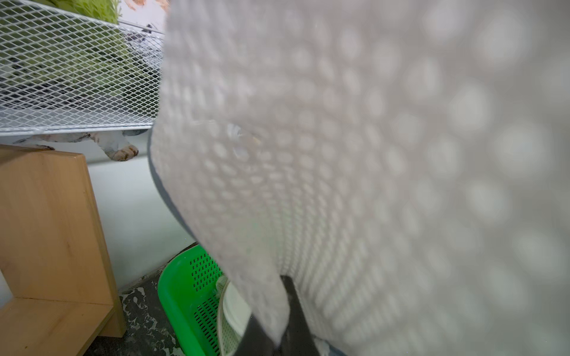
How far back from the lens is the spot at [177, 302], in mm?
About 350 mm.

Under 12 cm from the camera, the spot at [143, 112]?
no

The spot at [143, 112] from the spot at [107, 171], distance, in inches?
6.7 in or so.

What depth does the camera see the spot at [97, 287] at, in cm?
Somewhere near 29.5 cm.

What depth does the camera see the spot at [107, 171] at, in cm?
The camera is 34.9 cm from the spot at [107, 171].

